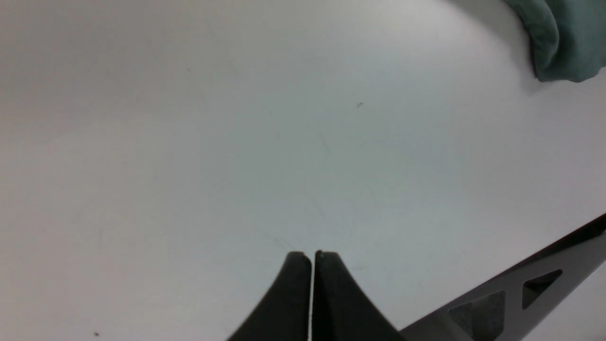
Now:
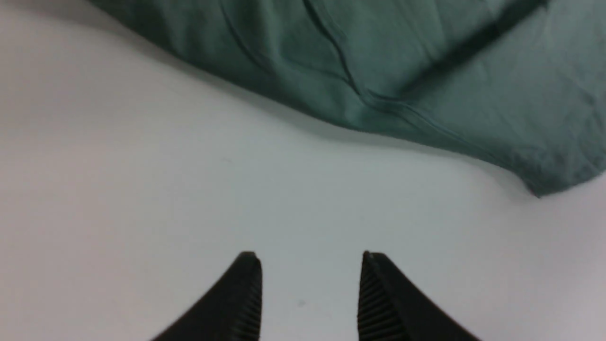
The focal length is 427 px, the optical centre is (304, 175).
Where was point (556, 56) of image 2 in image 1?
out of view
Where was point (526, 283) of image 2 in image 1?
[553, 127]
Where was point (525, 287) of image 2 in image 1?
[551, 129]
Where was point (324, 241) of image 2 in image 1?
[381, 55]
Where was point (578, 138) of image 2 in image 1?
out of view
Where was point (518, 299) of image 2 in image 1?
[544, 140]
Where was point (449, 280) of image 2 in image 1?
[488, 113]
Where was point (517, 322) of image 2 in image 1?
[542, 163]
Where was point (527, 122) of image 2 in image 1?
out of view
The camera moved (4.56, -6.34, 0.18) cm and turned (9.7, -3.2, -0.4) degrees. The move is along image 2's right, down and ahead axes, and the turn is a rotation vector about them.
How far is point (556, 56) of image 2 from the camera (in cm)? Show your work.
Same point in image 1: out of view, so can't triangulate
Depth by eye ≈ 34.9 cm
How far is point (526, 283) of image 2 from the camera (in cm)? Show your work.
Same point in image 1: (553, 127)
Lens distortion: small
Without the rotation = (553, 127) rotated by (-9.7, 3.2, 0.4) degrees = (585, 201)
Parallax in y = 201 - 283 = -82 px
Pixels from centre = 201 - 175 = 26 px
Depth = (focal length × move down - pixels from centre × move ahead) / parallax = (427 × (-6.34) - 26 × 0.18) / (-82) = (-2707.18 - 4.68) / (-82) = -2711.86 / (-82) = 33.1 cm
